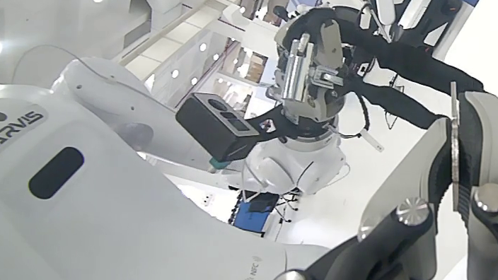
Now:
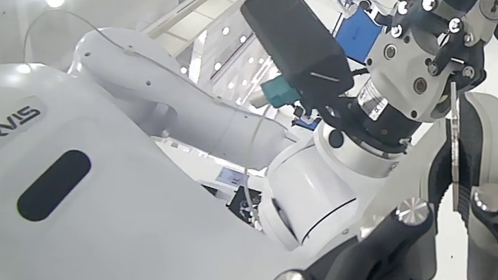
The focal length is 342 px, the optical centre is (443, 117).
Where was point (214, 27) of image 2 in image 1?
[163, 70]
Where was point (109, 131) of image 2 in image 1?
[98, 136]
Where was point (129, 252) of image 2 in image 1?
[120, 230]
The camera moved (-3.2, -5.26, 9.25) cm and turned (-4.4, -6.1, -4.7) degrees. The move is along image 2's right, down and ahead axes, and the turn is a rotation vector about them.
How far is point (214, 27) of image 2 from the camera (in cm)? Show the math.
Match in image 1: (163, 70)
Lens distortion: too large to triangulate
Estimated depth ~ 486.5 cm
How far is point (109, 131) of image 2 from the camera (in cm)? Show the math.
Match in image 1: (98, 136)
Lens distortion: too large to triangulate
Estimated depth ~ 30.3 cm
